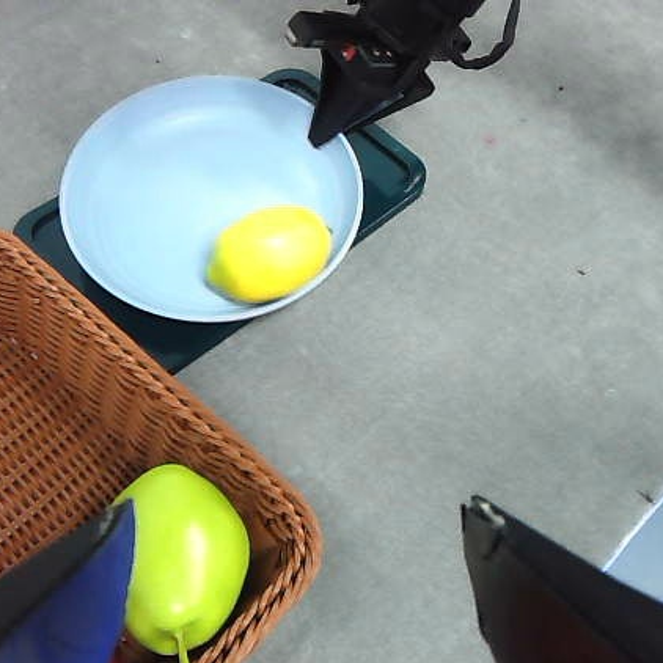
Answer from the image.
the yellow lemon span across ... 5.4cm
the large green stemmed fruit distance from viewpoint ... 31.5cm
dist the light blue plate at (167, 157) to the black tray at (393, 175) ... 16.9cm
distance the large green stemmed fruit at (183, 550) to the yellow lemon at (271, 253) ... 19.1cm
